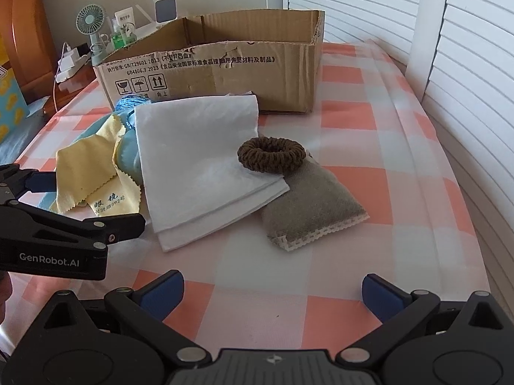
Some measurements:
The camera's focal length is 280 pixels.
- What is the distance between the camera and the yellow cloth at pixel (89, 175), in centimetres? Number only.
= 20.8
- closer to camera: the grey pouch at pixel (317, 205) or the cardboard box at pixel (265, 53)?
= grey pouch
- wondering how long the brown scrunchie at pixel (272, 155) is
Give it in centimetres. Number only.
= 4.7
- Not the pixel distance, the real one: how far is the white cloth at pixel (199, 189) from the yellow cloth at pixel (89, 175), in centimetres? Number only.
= 11.5
